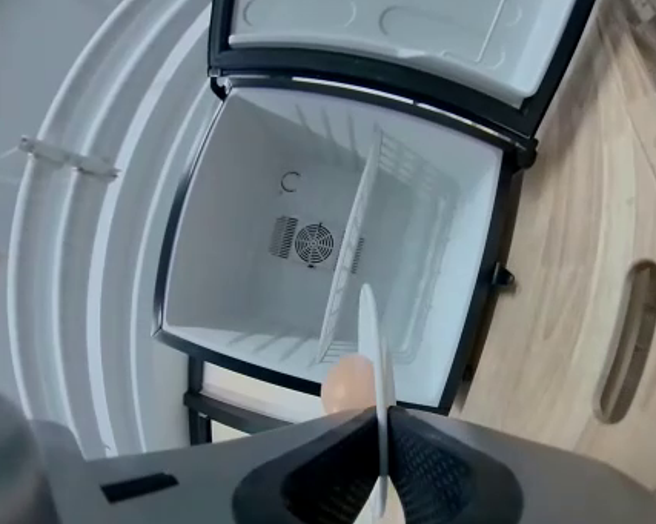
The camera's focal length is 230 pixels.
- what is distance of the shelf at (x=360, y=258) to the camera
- Approximately 486 mm.
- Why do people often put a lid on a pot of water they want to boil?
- A lid traps heat, so the water boils sooner.
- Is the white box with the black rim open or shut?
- It is open.
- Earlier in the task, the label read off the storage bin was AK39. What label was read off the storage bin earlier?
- AK39
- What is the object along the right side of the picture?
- It is a pale wooden board with a long rounded slot cut in it.
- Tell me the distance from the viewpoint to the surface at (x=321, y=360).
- Its depth is about 327 mm.
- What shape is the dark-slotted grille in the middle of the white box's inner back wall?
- The grille is round.
